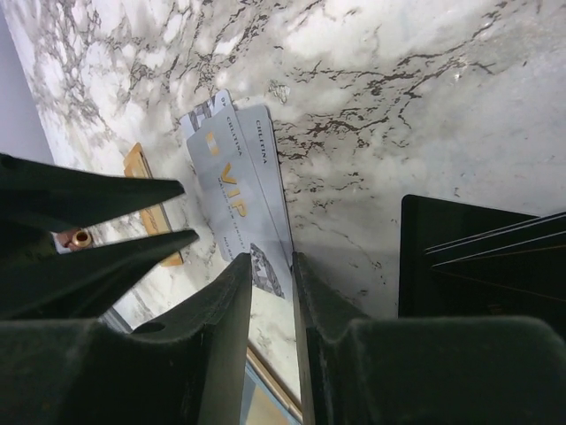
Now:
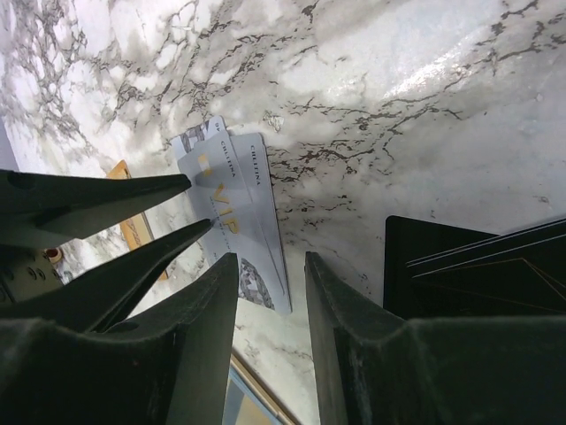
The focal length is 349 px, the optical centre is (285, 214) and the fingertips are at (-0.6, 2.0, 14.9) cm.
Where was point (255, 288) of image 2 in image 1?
[265, 275]
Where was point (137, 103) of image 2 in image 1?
[148, 82]
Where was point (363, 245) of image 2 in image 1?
[376, 229]
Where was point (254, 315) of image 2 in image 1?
[265, 304]
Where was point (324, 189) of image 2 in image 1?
[333, 166]
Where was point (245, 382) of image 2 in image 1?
[257, 372]
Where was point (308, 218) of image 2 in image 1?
[317, 199]
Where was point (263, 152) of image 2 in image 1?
[270, 127]
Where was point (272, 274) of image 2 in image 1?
[281, 260]
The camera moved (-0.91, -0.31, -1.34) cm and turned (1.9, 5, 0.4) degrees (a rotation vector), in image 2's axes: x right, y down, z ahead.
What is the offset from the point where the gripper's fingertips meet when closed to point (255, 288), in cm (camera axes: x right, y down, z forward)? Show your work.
Match in image 1: (265, 275)
Lens distortion: small
Corrected for the turn = (265, 275) rotated by (-1.9, -5, -0.4) degrees = (234, 288)
Shift in x = 234 - 255 = -21 px
Pixels from centre = 234 - 285 = -51 px
Depth = (focal length * move right - pixels from centre * move ahead) / shift = (349 * (-0.91) - (-51) * (-1.34)) / (-21) = (-317.59 - 68.34) / (-21) = -385.93 / (-21) = 18.4 cm
Right of the camera = (x - centre x) * depth / focal length = (255 - 285) * 18.4 / 349 = -1.6 cm
Down from the camera = (y - centre y) * depth / focal length = (288 - 214) * 18.4 / 349 = 3.9 cm
From the fingertips = (right, down, depth) - fingertips = (-1.6, 3.9, 18.4) - (-0.6, 2.0, 14.9) = (-1.0, 1.9, 3.5) cm
Would the fingertips close on that exact spot? no
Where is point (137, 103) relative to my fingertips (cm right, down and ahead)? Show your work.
Match in image 1: (148, 82)
Lens distortion: small
Corrected for the turn = (148, 82) rotated by (-1.9, -5, -0.4) degrees = (113, 91)
Shift in x = 113 - 137 = -24 px
Pixels from centre = 113 - 285 = -172 px
Depth = (focal length * move right - pixels from centre * move ahead) / shift = (349 * (-0.91) - (-172) * (-1.34)) / (-24) = (-317.59 - 230.48) / (-24) = -548.07 / (-24) = 22.8 cm
Right of the camera = (x - centre x) * depth / focal length = (137 - 285) * 22.8 / 349 = -9.7 cm
Down from the camera = (y - centre y) * depth / focal length = (103 - 214) * 22.8 / 349 = -7.3 cm
From the fingertips = (right, down, depth) - fingertips = (-9.7, -7.3, 22.8) - (-0.6, 2.0, 14.9) = (-9.1, -9.3, 7.9) cm
Would the fingertips close on that exact spot? no
